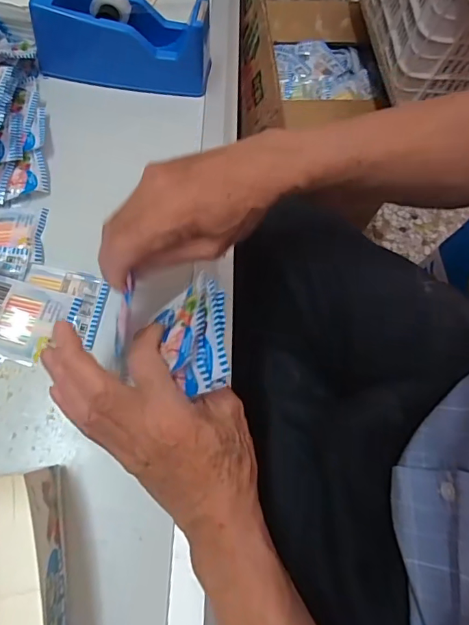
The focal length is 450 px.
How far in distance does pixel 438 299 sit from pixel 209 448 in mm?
294

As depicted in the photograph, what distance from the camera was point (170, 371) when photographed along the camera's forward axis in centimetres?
30.6

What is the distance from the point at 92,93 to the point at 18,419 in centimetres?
36.7

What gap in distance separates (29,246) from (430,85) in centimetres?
93.7

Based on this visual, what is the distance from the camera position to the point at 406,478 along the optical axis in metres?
0.38

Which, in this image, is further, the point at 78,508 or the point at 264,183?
the point at 78,508

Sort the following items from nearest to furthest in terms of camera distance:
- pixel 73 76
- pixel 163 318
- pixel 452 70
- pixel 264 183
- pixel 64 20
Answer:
1. pixel 264 183
2. pixel 163 318
3. pixel 64 20
4. pixel 73 76
5. pixel 452 70

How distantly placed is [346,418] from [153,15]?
46.0 centimetres

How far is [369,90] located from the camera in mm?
673

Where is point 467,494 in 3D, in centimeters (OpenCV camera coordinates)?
(13.7, 10.1, 33.0)

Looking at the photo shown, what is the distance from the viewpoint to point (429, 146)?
31.9cm

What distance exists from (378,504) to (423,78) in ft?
2.86

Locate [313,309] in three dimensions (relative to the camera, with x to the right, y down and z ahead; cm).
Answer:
(7.7, -1.2, 48.3)

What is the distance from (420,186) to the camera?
0.34m

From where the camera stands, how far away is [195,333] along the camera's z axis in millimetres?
307

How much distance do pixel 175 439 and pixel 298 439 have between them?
0.17 metres

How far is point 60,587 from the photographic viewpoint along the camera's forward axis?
12.42 inches

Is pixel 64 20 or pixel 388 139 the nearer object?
pixel 388 139

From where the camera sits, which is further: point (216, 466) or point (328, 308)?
point (328, 308)

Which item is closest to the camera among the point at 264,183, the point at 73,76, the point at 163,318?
the point at 264,183

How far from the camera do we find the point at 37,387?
0.37 metres

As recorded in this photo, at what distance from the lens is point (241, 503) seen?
0.32m

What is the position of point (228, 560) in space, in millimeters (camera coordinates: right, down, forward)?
(-8, 139, 311)
